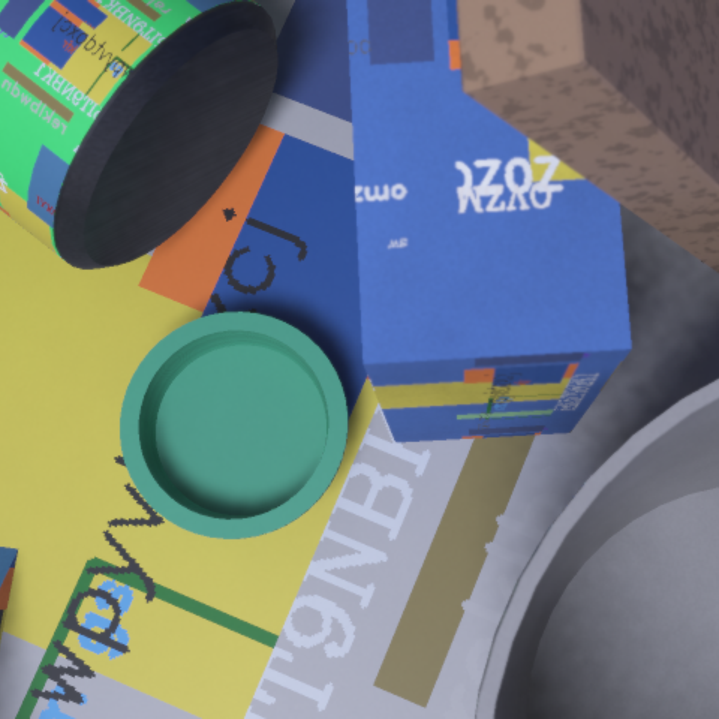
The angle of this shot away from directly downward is 11 degrees.
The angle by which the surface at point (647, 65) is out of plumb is 27 degrees.
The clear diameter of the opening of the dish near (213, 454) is 4.6 centimetres.
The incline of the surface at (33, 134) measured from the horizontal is 34 degrees.
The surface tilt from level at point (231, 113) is 90 degrees.
